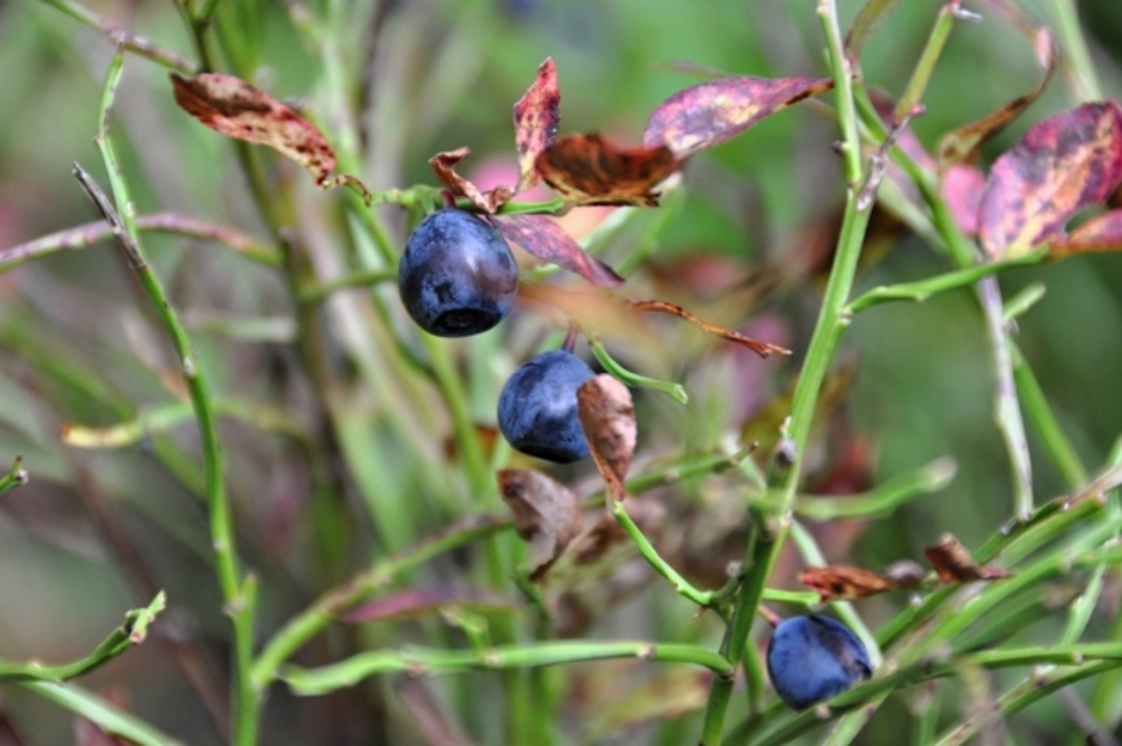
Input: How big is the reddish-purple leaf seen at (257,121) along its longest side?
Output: 0.5 inches.
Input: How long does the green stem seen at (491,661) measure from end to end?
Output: 1.1 inches.
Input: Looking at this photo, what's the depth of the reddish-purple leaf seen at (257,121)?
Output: 4.1 inches.
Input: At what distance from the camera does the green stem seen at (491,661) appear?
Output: 4.5 inches.
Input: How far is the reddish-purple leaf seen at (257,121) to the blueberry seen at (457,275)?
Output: 0.6 inches.
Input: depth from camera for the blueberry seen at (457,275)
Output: 4.0 inches.
